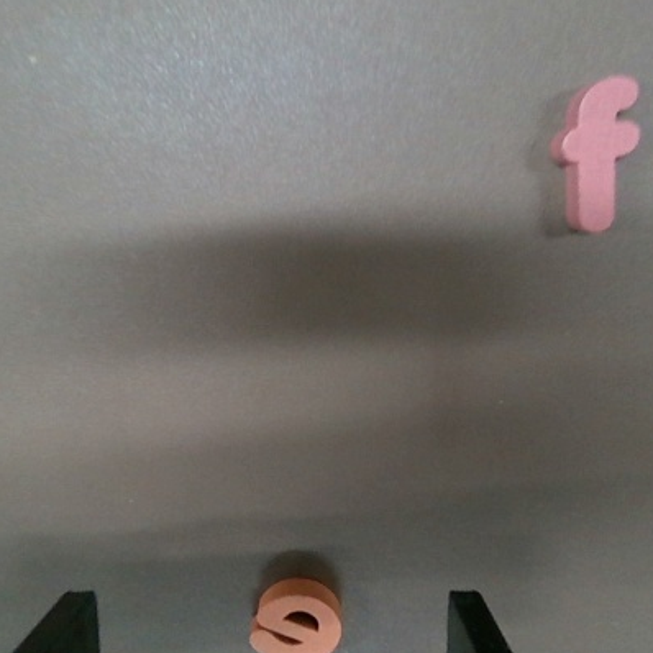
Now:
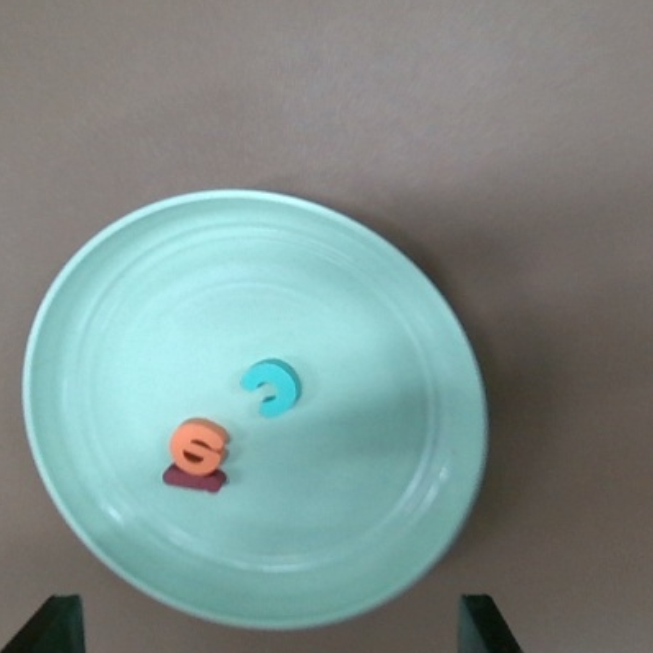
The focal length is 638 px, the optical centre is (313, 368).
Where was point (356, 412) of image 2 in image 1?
out of view
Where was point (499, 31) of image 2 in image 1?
out of view
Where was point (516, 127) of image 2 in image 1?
out of view
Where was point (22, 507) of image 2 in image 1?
out of view
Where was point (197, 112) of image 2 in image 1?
out of view
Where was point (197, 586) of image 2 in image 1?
out of view
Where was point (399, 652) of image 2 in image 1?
out of view
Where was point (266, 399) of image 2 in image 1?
out of view
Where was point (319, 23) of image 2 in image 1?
out of view
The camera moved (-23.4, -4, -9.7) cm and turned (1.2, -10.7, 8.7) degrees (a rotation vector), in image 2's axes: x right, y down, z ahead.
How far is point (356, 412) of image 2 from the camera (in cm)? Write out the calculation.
Match in image 1: out of view, so can't triangulate
Estimated depth ≈ 27.6 cm
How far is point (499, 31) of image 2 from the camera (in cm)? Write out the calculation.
Match in image 1: out of view, so can't triangulate
Estimated depth ≈ 23.2 cm
